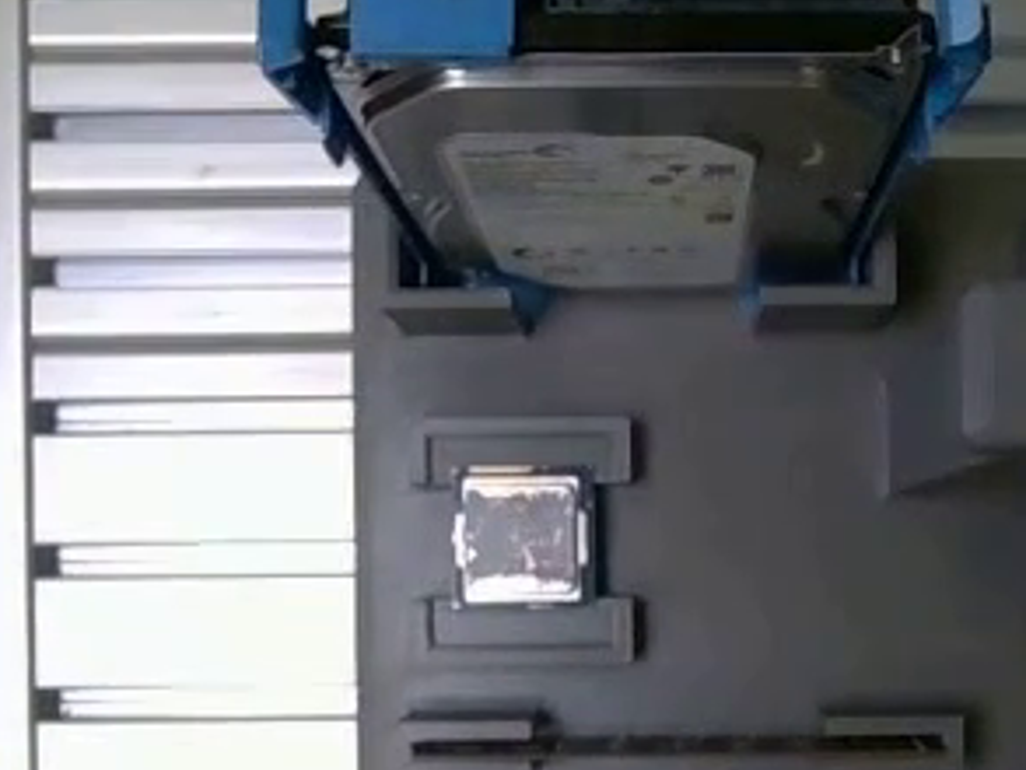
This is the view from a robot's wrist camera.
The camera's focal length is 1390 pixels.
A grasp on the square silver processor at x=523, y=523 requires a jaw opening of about 34 millimeters.
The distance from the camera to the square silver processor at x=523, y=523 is 357 millimeters.
